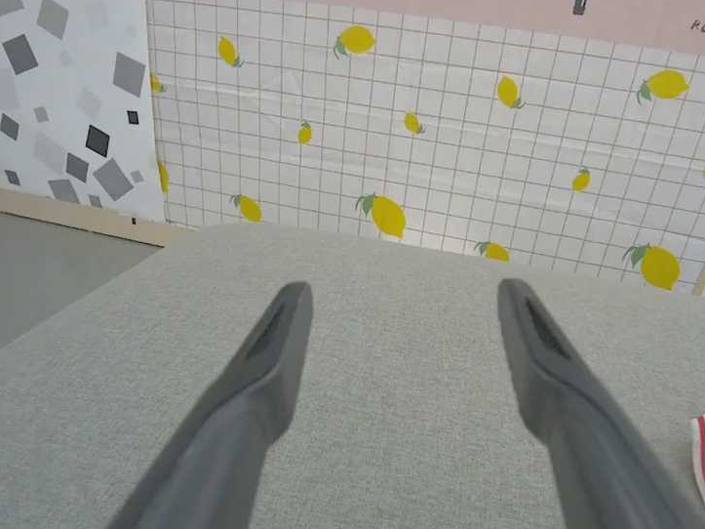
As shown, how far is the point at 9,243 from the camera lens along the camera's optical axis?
130.5cm

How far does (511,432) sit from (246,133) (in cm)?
95.6

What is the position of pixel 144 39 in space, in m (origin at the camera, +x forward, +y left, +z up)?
(1.054, 0.451, 0.491)

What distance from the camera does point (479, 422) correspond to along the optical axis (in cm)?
29.0

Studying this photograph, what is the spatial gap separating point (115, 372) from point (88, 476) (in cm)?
8.6

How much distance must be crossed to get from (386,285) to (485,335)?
107mm

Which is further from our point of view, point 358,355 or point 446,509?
point 358,355

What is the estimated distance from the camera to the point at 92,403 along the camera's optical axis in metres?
0.30

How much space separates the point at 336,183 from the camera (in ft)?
3.52

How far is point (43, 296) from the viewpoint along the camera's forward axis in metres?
1.10

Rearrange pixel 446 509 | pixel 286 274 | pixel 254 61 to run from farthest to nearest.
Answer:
1. pixel 254 61
2. pixel 286 274
3. pixel 446 509

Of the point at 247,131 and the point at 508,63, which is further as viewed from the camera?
the point at 247,131

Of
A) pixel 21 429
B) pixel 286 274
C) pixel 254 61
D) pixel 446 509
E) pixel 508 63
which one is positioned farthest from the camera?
pixel 254 61

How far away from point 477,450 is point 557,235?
2.665 feet

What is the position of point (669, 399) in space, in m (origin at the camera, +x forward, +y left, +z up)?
(0.312, -0.221, -0.094)

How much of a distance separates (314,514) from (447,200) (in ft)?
2.79

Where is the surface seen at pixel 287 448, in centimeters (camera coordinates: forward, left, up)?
(27.4, 3.7, -10.5)

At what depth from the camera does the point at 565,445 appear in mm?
71

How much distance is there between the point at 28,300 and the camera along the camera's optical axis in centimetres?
109.0

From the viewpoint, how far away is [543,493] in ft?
0.81

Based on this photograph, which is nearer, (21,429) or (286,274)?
(21,429)

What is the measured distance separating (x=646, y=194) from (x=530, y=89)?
0.31 m

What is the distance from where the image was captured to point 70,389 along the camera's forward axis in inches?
12.41
